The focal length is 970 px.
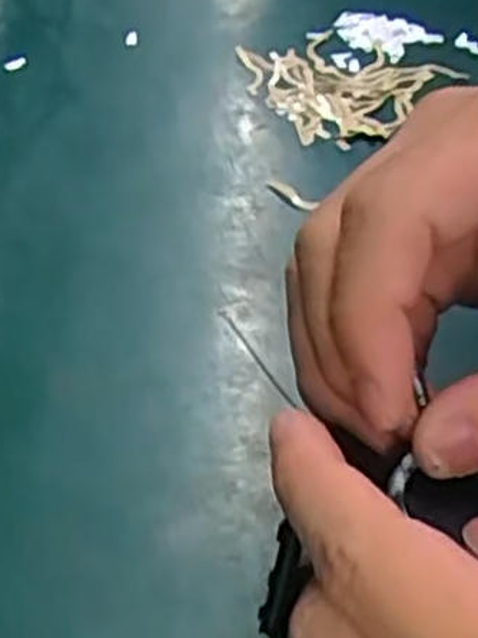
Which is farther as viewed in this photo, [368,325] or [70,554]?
[70,554]

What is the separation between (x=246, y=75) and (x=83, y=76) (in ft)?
0.256

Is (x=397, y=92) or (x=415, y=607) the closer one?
(x=415, y=607)

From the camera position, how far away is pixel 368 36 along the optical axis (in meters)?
0.473

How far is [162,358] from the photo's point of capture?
1.106ft

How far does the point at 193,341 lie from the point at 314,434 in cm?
13.7

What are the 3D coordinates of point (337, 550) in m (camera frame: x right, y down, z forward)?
(0.018, 0.042, 0.184)

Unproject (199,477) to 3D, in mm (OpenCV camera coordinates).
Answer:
(-12, 47, 303)

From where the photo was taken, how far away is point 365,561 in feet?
0.592

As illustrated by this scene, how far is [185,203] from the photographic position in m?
0.390

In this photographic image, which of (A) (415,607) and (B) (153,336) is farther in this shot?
(B) (153,336)

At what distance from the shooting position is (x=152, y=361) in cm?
33.6

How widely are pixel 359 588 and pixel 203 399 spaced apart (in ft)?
0.495

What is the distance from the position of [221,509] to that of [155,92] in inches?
8.78

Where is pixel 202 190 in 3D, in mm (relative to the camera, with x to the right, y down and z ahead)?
(-15, -52, 395)

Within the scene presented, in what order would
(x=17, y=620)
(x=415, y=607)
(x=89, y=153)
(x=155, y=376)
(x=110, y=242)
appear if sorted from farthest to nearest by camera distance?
(x=89, y=153)
(x=110, y=242)
(x=155, y=376)
(x=17, y=620)
(x=415, y=607)

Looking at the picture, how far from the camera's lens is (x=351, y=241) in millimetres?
205

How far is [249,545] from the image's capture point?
28.8 cm

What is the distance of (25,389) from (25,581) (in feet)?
0.216

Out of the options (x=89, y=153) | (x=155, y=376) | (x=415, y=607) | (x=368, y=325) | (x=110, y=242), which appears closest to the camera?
(x=415, y=607)

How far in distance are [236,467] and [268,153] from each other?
0.159 m

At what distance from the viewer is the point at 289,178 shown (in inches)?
15.89

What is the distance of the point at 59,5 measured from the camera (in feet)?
1.582
